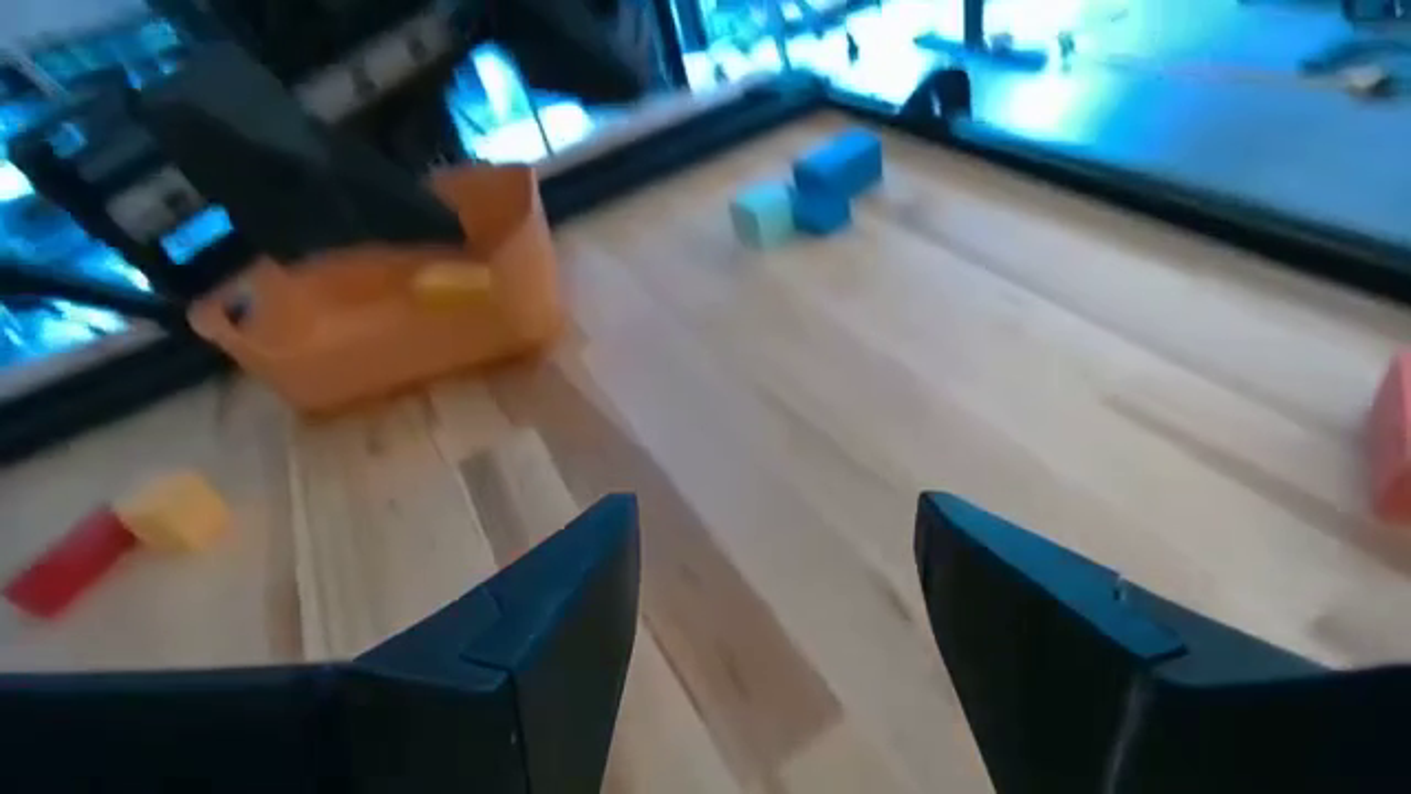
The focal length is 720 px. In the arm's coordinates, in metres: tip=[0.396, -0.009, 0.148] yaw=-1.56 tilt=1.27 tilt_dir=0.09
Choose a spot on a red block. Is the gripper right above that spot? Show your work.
Red block: at (76, 561)
Where the gripper would land: below the picture
Error right in the picture ~ -0.379 m
Error up in the picture ~ 0.157 m
Picture right, in the arm's axes = (cos(yaw), sin(yaw)) = (cos(-1.56), sin(-1.56)) = (0.011, -1.000)
Picture up, in the arm's axes = (-sin(yaw), cos(yaw)) = (1.000, 0.011)
Move = error right * picture right + error up * picture up = -0.379 * (0.011, -1.000) + 0.157 * (1.000, 0.011) = (0.153, 0.381) m
New position = tip + move = (0.396, -0.009) + (0.153, 0.381) = (0.549, 0.372) m
Distance to move = sqrt(0.153**2 + 0.381**2) = 0.411 m
Lined up (within 0.02 m)? 0.411 >= 0.02, so no
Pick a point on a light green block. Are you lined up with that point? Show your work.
Light green block: at (761, 212)
Where the gripper would land: below the picture
Error right in the picture ~ -0.011 m
Error up in the picture ~ 0.374 m
Picture right, in the arm's axes = (cos(yaw), sin(yaw)) = (cos(-1.56), sin(-1.56)) = (0.011, -1.000)
Picture up, in the arm's axes = (-sin(yaw), cos(yaw)) = (1.000, 0.011)
Move = error right * picture right + error up * picture up = -0.011 * (0.011, -1.000) + 0.374 * (1.000, 0.011) = (0.374, 0.015) m
New position = tip + move = (0.396, -0.009) + (0.374, 0.015) = (0.770, 0.006) m
Distance to move = sqrt(0.374**2 + 0.015**2) = 0.374 m
Lined up (within 0.02 m)? 0.374 >= 0.02, so no
